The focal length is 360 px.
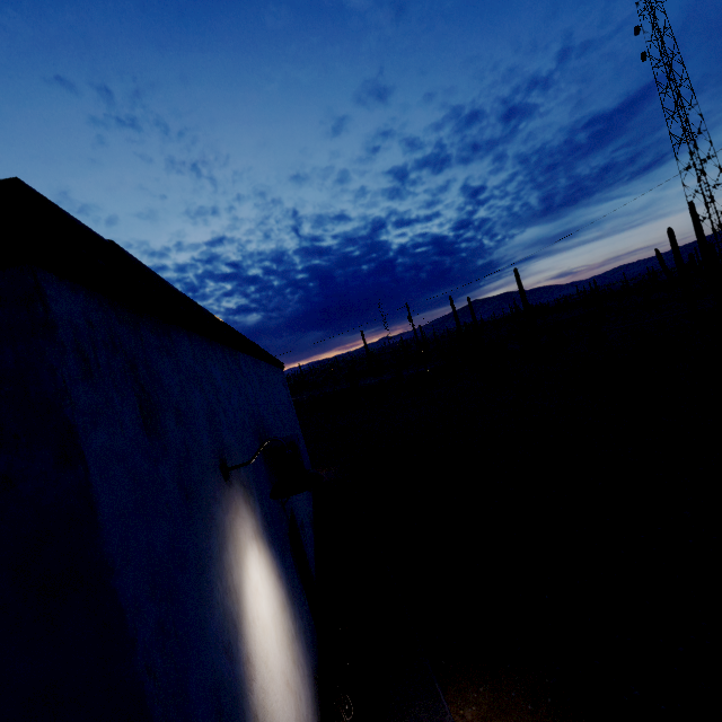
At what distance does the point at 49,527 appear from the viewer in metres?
1.27

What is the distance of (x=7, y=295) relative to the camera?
1289 millimetres

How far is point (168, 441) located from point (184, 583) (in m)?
0.72

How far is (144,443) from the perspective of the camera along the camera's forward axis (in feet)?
5.75

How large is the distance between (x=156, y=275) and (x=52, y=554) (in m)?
1.66

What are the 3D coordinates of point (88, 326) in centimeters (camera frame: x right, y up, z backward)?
(-118, 15, -156)

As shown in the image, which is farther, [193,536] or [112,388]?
[193,536]

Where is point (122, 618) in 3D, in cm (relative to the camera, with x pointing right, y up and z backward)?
(-85, -92, -129)

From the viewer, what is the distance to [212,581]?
6.77ft

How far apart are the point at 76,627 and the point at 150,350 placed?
1354 millimetres

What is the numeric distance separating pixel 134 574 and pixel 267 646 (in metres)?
1.86

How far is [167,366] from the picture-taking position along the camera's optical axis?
2.34 m

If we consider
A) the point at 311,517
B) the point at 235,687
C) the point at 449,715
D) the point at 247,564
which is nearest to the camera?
the point at 235,687

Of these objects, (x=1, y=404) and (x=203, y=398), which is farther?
(x=203, y=398)

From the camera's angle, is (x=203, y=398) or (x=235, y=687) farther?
(x=203, y=398)

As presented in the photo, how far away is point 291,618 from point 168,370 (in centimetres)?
295

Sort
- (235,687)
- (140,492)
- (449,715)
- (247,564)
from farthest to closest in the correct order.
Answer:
(449,715) > (247,564) > (235,687) > (140,492)

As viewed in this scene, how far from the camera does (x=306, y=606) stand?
15.3 ft

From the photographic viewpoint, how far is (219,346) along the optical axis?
4.04 metres

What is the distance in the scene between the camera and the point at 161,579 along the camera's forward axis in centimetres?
156

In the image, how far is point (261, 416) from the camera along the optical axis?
5.52m

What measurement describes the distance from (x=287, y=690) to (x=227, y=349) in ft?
11.0

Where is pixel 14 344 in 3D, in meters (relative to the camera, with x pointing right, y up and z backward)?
(-1.23, 0.06, -1.28)
